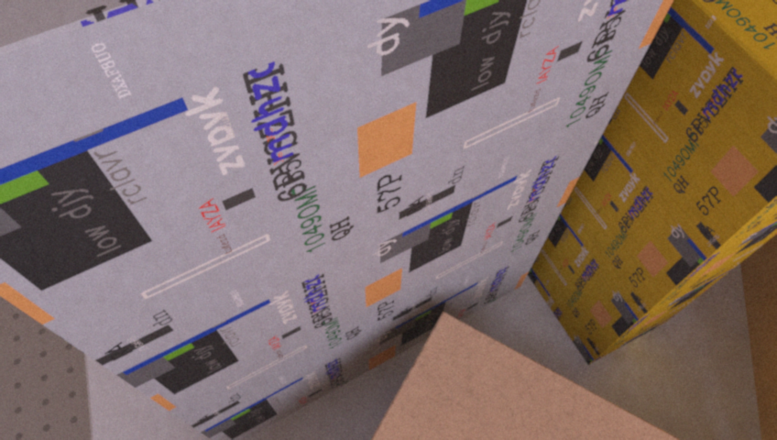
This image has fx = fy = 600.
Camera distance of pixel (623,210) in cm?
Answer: 27.3 cm
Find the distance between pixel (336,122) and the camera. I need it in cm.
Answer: 15.1 cm
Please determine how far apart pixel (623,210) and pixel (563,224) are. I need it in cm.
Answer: 5.6 cm
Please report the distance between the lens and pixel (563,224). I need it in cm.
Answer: 32.7 cm
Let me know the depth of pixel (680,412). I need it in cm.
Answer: 35.7 cm
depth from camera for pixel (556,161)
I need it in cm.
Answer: 24.9 cm
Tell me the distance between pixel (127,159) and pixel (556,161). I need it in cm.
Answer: 17.6 cm
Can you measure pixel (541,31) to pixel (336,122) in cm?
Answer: 6.3 cm
